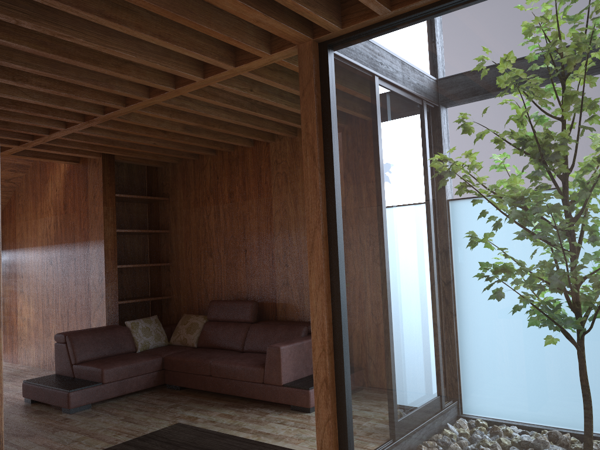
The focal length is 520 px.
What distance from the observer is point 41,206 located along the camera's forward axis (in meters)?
6.16

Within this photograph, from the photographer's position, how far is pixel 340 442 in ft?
8.77

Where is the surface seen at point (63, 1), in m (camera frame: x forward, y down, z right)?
(2.26, -0.99, -1.07)

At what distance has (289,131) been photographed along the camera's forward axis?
15.9ft

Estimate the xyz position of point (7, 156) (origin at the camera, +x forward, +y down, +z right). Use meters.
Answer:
(5.15, -0.71, -2.99)

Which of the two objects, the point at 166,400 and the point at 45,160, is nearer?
the point at 166,400

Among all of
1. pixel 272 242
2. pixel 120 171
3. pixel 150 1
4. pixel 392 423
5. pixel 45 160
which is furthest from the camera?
pixel 120 171

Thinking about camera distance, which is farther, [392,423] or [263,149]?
[263,149]

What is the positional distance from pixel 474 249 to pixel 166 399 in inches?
125

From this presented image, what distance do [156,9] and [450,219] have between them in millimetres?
1640

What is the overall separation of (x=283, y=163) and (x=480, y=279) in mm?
3036

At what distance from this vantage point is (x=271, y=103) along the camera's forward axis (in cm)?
384

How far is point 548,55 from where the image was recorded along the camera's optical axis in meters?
2.13

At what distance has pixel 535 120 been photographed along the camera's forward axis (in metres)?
2.16

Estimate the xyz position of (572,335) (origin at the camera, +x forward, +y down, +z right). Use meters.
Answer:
(2.06, 0.43, 1.05)

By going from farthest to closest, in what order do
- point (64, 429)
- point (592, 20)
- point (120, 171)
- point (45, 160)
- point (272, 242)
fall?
point (120, 171) > point (45, 160) > point (272, 242) > point (64, 429) > point (592, 20)

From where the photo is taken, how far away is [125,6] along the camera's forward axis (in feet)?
8.24

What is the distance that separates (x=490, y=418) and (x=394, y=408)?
47cm

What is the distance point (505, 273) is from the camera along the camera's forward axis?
7.29 ft

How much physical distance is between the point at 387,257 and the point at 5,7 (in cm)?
210

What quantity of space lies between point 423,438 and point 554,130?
149cm

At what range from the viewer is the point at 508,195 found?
222 centimetres

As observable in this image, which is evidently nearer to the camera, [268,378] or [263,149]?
[268,378]
